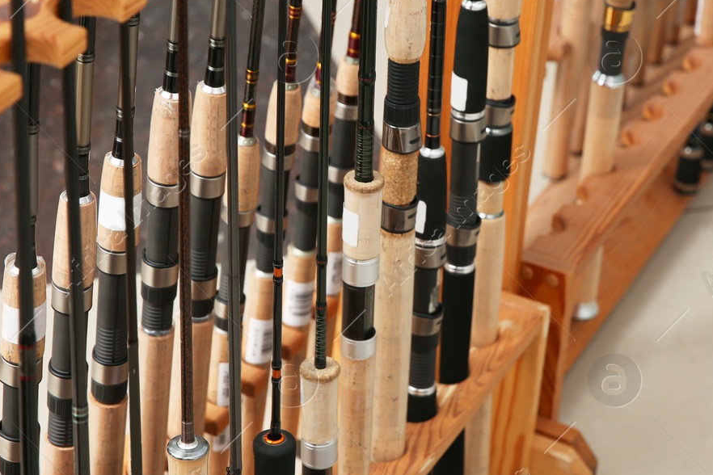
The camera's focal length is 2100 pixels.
* **farther target (the black foam grip @ (110, 335), the wooden display rack @ (671, 124)):** wooden display rack
* **the black foam grip @ (110, 335) max extent (feet):** 0.3
* **shallower of the fishing rod @ (395, 214) and the wooden shelf board @ (686, 101):** fishing rod
